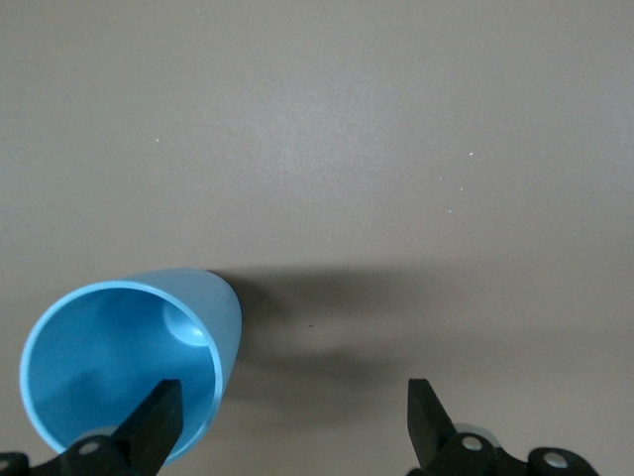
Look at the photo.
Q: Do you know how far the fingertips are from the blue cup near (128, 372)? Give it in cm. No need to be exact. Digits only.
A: 10
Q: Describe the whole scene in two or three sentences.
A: A blue cup sits at the lower left on a plain greyish surface, with its open end facing the camera and a soft shadow stretching to its right. Two black gripper fingers reach in from the bottom edge, and the left one overlaps the cup's opening. The rest of the surface is empty apart from a few tiny specks.
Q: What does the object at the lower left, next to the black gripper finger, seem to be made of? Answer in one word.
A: Plastic
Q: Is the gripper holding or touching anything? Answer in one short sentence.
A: The left finger overlaps the opening of the blue cup, but the gripper is open and doesn't appear to be gripping anything.
